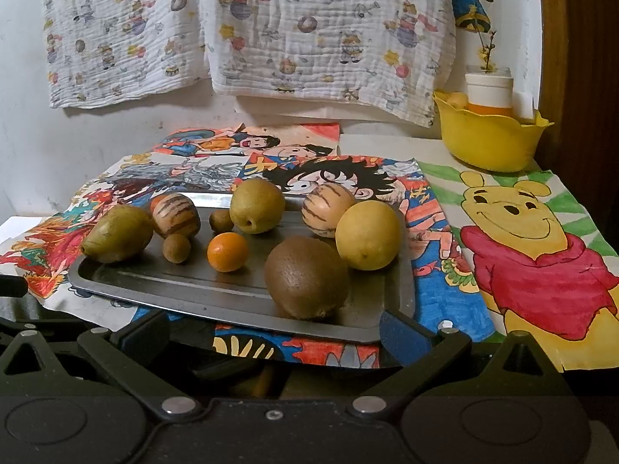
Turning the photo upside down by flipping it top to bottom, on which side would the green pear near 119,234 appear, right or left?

left

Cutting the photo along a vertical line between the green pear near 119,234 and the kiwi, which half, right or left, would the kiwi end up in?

right

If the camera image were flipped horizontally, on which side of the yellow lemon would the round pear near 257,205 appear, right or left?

right

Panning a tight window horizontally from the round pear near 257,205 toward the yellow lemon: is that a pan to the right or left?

right

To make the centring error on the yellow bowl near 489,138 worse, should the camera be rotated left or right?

left

